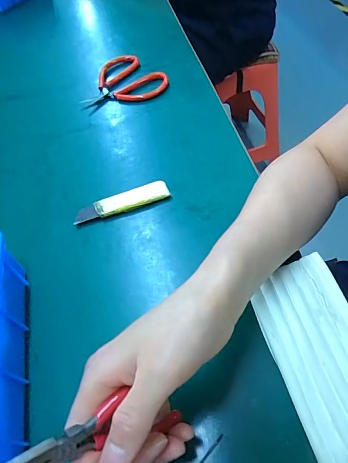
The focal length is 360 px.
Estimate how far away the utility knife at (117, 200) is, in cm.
40.6
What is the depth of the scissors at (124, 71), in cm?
53.1
